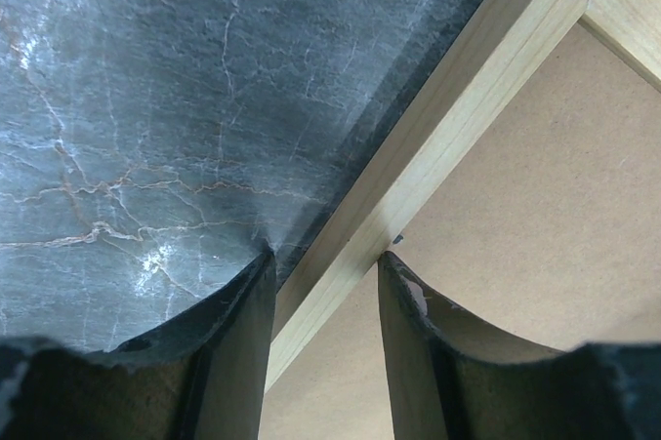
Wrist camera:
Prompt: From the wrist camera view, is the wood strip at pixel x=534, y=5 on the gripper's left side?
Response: Nope

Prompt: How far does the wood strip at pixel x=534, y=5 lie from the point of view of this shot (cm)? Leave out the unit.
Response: 9.4

